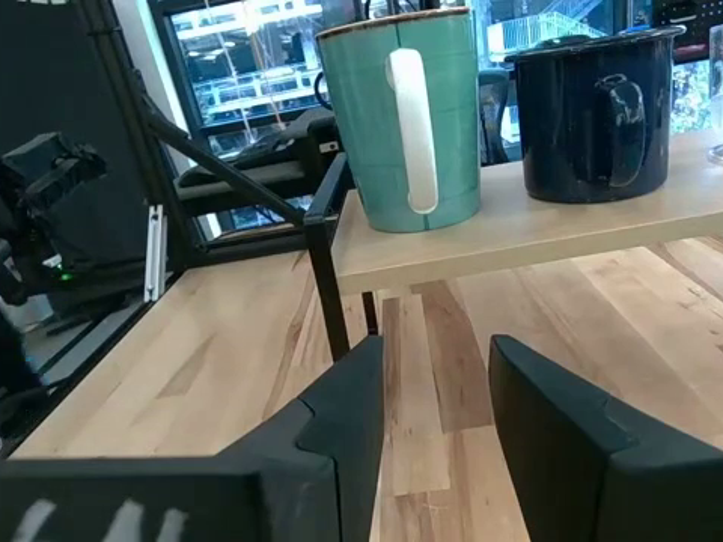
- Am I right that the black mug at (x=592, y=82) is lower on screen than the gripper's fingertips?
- No.
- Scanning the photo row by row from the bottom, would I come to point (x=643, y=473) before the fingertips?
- Yes.
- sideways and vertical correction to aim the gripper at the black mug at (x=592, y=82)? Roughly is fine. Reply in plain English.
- Slide 9 centimeters to the right and 6 centimeters up.
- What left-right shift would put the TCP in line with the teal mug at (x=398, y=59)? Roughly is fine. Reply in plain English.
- Roughly 1 centimeter to the left.
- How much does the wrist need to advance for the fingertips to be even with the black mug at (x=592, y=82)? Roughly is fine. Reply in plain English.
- Estimated 18 centimeters.
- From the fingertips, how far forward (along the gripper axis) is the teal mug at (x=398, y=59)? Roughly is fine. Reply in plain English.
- The teal mug at (x=398, y=59) is 16 centimeters ahead.
